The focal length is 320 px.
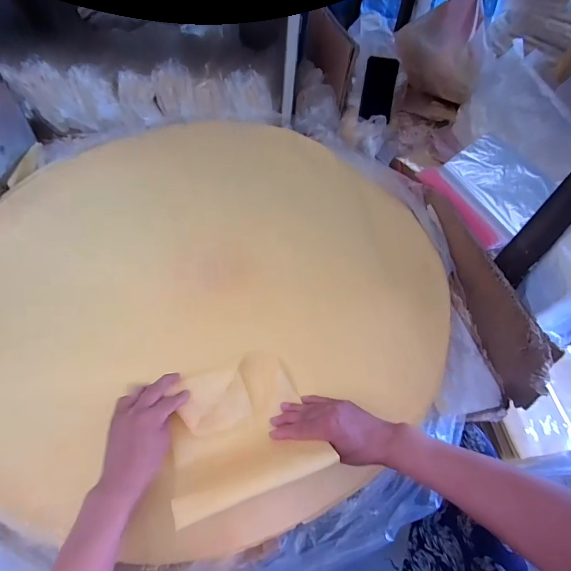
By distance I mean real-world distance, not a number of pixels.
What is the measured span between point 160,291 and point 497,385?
0.587 meters

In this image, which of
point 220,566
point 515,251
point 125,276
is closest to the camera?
point 220,566

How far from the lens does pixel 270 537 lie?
1.307 ft

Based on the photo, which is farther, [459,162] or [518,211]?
[459,162]

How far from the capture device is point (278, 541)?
1.301ft

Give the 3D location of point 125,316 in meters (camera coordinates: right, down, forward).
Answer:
(-0.277, 0.053, 0.558)

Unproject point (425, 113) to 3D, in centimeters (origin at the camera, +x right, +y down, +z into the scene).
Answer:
(37.9, -46.6, 87.5)

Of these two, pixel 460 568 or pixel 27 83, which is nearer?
pixel 460 568

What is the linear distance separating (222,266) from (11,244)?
0.348m

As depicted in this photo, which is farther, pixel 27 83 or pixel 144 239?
pixel 27 83

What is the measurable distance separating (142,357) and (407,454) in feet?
1.442

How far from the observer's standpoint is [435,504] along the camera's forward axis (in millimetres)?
400

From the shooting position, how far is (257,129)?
2.545 ft

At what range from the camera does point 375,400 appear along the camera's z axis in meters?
0.529

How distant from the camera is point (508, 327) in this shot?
1.673 feet

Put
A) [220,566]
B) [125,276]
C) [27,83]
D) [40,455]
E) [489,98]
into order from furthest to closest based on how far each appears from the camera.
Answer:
1. [27,83]
2. [489,98]
3. [125,276]
4. [40,455]
5. [220,566]

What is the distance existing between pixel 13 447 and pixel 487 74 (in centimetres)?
99.9

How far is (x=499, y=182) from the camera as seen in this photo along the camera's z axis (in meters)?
0.614

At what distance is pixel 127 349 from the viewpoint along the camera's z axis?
21.62 inches

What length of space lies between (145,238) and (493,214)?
0.646 meters

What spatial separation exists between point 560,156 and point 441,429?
520 mm

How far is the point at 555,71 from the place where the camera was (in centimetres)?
98.1

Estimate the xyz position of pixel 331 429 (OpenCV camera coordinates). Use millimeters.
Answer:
(55, 170, 382)
